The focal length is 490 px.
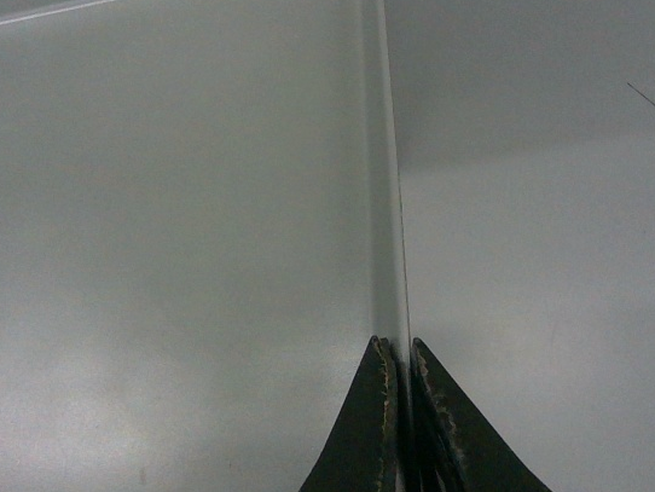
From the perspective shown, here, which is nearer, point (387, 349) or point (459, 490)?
point (459, 490)

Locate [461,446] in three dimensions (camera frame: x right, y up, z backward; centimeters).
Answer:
(1.9, -2.9, -6.9)

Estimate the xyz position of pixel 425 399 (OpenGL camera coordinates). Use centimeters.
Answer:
(1.6, -2.5, -7.9)

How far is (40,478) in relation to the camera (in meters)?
0.115

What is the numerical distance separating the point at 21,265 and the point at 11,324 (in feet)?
0.057

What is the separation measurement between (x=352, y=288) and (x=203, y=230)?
43 mm

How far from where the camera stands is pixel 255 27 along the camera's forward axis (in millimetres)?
160

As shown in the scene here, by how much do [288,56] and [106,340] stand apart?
0.097 m

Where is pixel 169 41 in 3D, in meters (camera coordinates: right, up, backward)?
(-0.054, 0.070, -0.168)

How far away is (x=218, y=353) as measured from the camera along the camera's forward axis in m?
0.114

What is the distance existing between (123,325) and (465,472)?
91 millimetres

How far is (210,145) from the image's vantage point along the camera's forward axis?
14.3 cm

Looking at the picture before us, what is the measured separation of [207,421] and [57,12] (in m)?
0.168

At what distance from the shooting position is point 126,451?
0.112 meters

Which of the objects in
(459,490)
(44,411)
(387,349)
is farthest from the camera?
(44,411)

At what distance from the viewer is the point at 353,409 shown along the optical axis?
7.6cm

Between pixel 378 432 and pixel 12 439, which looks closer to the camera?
pixel 378 432

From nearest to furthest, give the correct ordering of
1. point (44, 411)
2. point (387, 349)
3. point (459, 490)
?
point (459, 490)
point (387, 349)
point (44, 411)

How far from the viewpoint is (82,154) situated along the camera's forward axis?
153 millimetres

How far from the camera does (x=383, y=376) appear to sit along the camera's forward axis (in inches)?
3.27

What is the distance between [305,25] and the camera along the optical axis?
0.506 ft

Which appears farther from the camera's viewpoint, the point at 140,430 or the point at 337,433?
the point at 140,430

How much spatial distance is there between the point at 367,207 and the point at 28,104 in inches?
5.06
